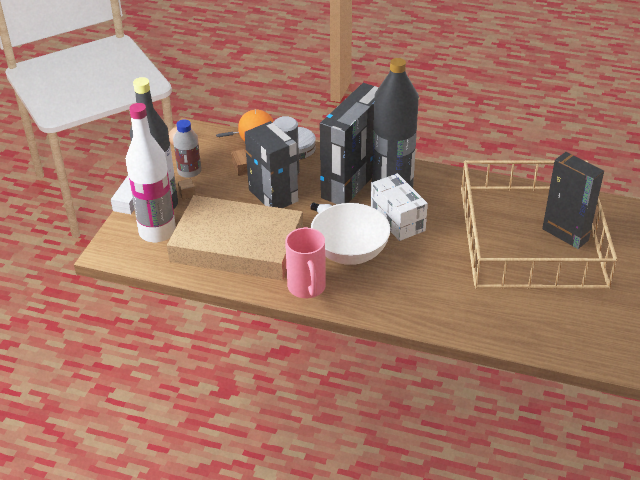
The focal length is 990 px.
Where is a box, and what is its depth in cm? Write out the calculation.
Location: (347, 146)
Opposite edges: (341, 203), (350, 94)
Span in the image = sqrt((350 - 341)**2 + (203 - 94)**2) = 109 px
Actual span ~ 22.7 cm
Distance from the camera = focal length * actual span / span in the image = 990 * 22.7 / 109 = 206.2 cm
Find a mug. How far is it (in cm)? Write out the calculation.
Location: (305, 266)
Opposite edges: (304, 228), (306, 297)
Span in the image = sqrt((306 - 304)**2 + (297 - 228)**2) = 69 px
Actual span ~ 13.0 cm
Distance from the camera = focal length * actual span / span in the image = 990 * 13.0 / 69 = 186.5 cm
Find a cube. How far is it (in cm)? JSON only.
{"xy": [186, 188], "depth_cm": 209.3}
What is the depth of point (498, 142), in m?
3.719
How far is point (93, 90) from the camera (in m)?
3.185
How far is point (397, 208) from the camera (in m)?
1.963
